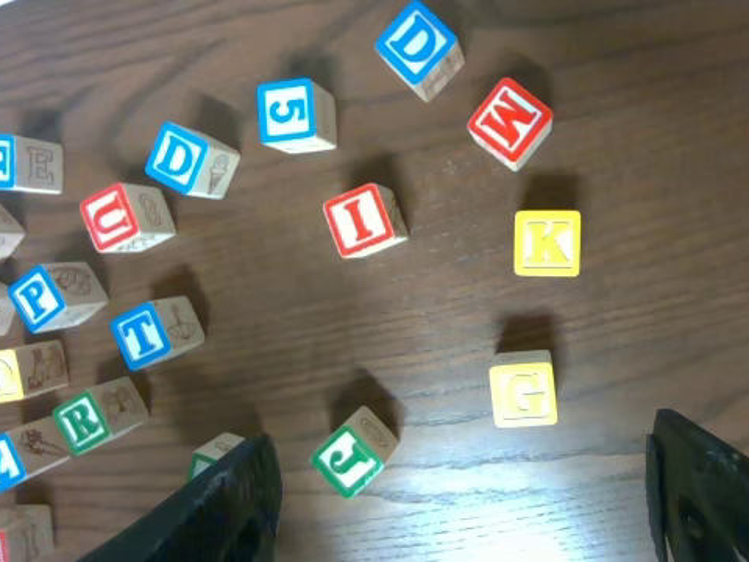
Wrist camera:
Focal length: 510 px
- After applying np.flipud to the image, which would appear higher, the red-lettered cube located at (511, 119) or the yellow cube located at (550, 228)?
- the yellow cube
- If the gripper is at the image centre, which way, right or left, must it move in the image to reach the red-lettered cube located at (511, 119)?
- right
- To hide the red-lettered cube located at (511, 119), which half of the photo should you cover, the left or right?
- right
